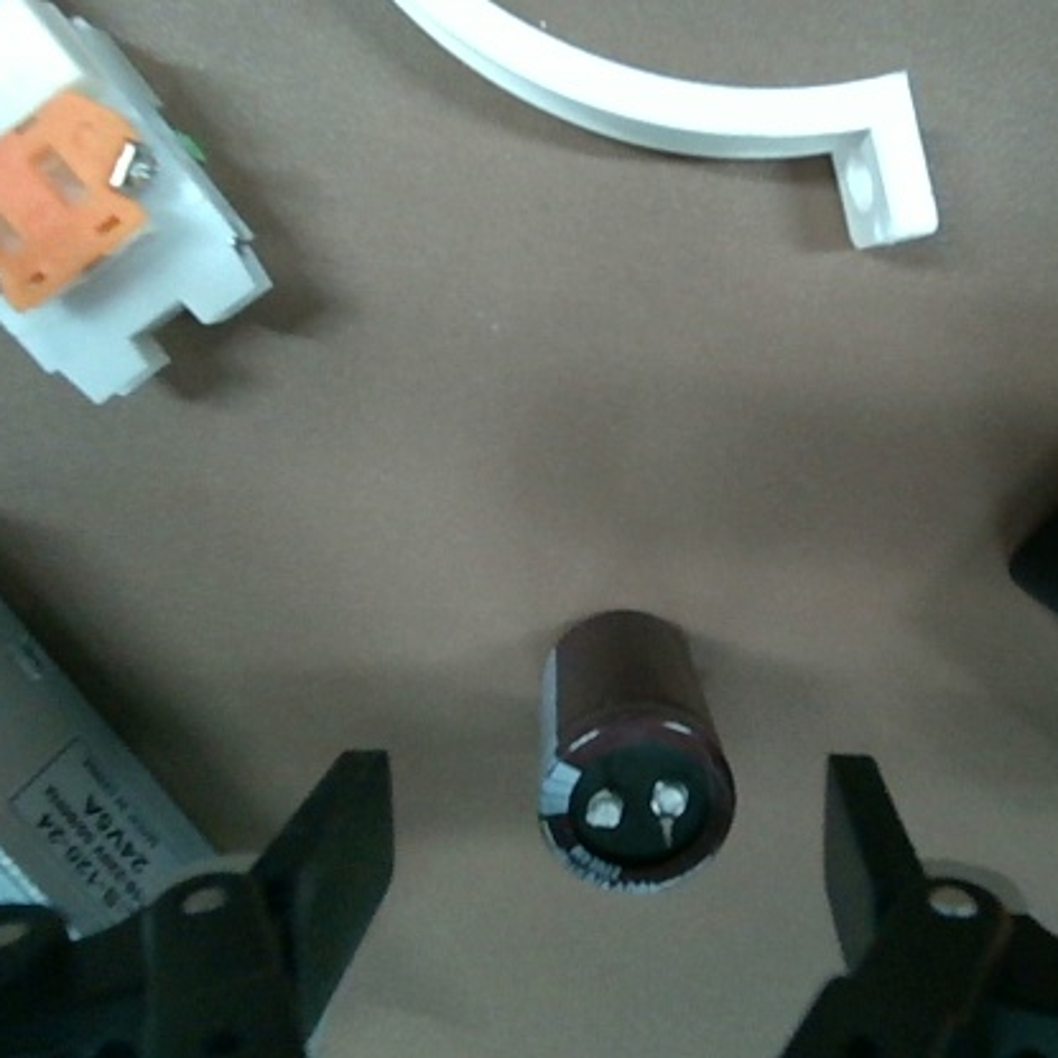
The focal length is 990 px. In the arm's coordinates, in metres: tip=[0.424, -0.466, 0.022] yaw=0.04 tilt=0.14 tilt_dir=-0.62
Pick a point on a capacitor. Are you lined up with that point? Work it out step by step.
Capacitor: at (638, 760)
Going straight down, the gripper lands at: (606, 830)
Error right in the image ≈ 0.005 m
Error up in the image ≈ 0.019 m
Image right, in the arm's axes = (cos(yaw), sin(yaw)) = (cos(0.04), sin(0.04)) = (0.999, 0.040)
Image up, in the arm's axes = (-sin(yaw), cos(yaw)) = (-0.040, 0.999)
Move = error right × image right + error up × image up = 0.005 × (0.999, 0.040) + 0.019 × (-0.040, 0.999) = (0.004, 0.019) m
Target = tip + move = (0.424, -0.466) + (0.004, 0.019) = (0.428, -0.447) m
Length of the move = √(0.004² + 0.019²) = 0.019 m
Lined up (within 0.02 m)? 0.019 < 0.02, so yes
